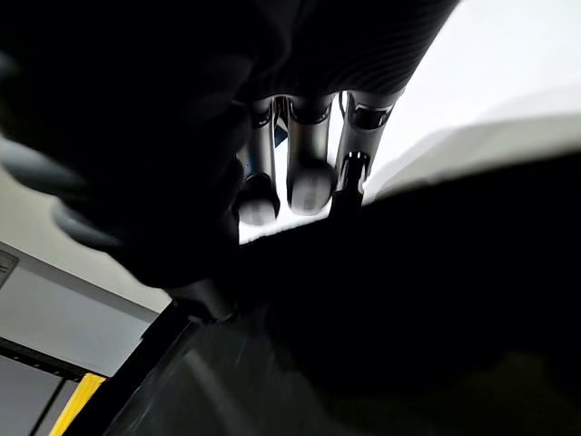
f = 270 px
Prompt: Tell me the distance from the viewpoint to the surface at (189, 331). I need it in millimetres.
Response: 113 mm

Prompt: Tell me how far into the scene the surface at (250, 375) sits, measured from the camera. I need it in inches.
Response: 3.3 in

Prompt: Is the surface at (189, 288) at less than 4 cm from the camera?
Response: no

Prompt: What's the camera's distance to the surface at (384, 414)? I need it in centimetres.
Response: 6.3 cm

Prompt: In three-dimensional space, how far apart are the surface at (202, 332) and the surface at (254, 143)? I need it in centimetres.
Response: 7.8 cm

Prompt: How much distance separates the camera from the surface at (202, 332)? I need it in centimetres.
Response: 10.5 cm

